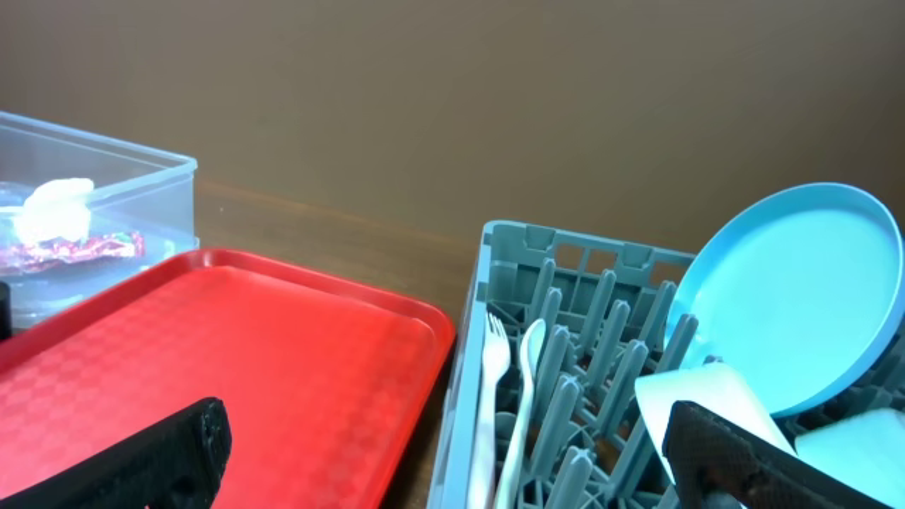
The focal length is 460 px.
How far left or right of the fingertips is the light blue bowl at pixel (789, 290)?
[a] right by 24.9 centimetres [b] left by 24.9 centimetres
[a]
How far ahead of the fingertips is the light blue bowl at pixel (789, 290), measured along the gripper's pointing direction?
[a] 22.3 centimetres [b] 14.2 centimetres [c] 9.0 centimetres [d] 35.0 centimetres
[a]
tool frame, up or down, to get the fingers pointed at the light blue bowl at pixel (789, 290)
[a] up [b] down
[b]
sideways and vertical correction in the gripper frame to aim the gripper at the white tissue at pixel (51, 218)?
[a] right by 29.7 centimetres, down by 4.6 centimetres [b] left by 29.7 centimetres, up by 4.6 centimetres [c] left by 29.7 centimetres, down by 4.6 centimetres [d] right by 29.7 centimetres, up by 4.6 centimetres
[c]
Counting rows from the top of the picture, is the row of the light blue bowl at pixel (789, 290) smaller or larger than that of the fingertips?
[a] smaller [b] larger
[a]
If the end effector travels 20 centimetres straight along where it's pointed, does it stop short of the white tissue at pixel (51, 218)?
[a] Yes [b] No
[a]
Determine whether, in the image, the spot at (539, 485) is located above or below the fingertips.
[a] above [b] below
[b]
